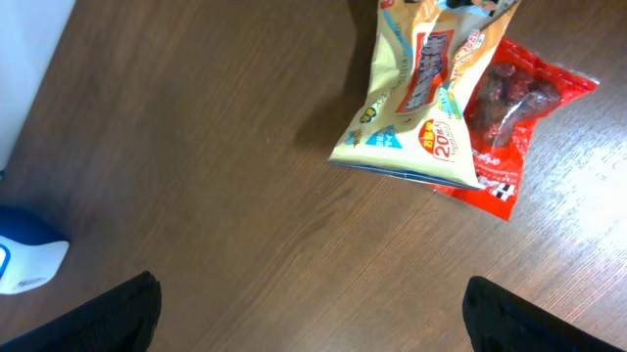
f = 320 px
* **finger alignment to the red bag near <525, 87>:** 19.7 cm right; 2.4 cm up.
* **fingertip plane to the cream-and-yellow printed snack bag near <406, 141>:** 19.1 cm.
* **side shift to align with the cream-and-yellow printed snack bag near <406, 141>:** 8.1 cm right.
* **the red bag near <525, 87> approach depth from the jaw tips:** 22.8 cm.
